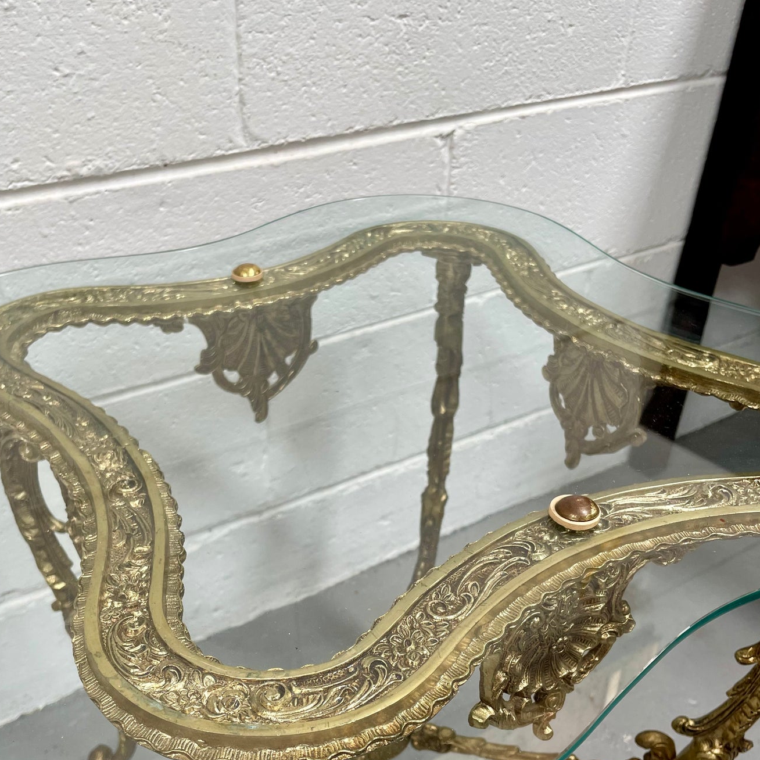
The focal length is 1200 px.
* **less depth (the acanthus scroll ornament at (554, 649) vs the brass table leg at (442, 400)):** the acanthus scroll ornament
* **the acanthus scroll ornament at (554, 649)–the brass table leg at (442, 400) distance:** 38.2 cm
